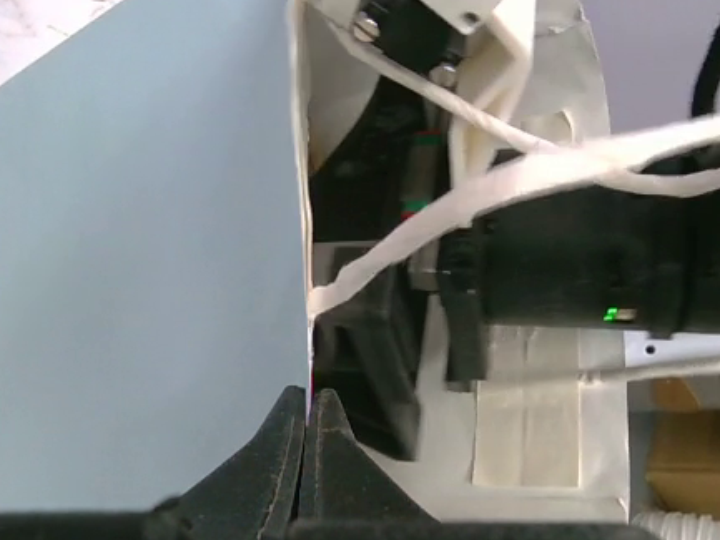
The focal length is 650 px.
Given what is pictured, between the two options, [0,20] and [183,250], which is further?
[0,20]

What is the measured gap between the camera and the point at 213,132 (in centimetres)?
19.6

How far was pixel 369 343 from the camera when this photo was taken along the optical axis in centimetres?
17.1

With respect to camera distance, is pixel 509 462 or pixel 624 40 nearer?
pixel 509 462

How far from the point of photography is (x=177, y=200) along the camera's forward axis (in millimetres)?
206

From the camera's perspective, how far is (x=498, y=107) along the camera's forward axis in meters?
0.159

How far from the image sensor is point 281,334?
160 mm

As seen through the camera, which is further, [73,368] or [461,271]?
[73,368]

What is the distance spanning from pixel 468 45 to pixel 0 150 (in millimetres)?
247

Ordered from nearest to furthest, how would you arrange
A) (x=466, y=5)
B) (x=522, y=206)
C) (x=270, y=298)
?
(x=466, y=5) < (x=270, y=298) < (x=522, y=206)

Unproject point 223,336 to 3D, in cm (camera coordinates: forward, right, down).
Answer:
(17.7, -3.7, 1.8)

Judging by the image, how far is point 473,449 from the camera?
0.785ft

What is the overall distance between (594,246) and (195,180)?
0.118 metres

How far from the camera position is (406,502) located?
0.082 meters

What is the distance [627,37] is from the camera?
0.588 metres

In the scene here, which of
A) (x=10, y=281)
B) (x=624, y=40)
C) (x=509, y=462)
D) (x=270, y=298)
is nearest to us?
(x=270, y=298)

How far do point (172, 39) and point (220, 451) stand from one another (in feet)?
0.447

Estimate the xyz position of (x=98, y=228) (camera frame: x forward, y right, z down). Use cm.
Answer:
(23.9, -9.7, -1.5)

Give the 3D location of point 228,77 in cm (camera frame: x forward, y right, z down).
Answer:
(19.4, -3.9, -5.6)

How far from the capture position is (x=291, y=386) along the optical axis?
14.3 cm

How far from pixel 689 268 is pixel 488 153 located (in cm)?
6.3

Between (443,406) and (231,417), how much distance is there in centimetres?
10.1

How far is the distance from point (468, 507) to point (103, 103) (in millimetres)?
202
